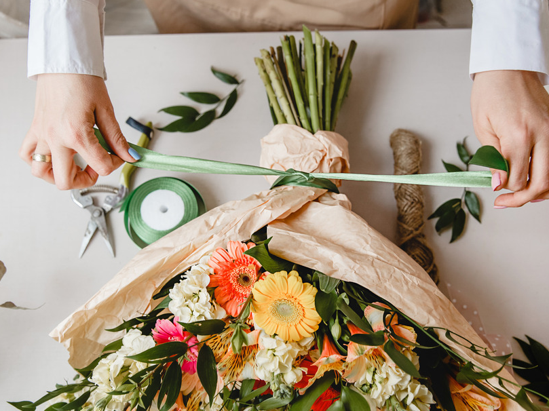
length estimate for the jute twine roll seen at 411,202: 19.8 cm
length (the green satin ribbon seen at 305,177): 42.8 cm
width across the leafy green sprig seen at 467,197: 6.9 cm
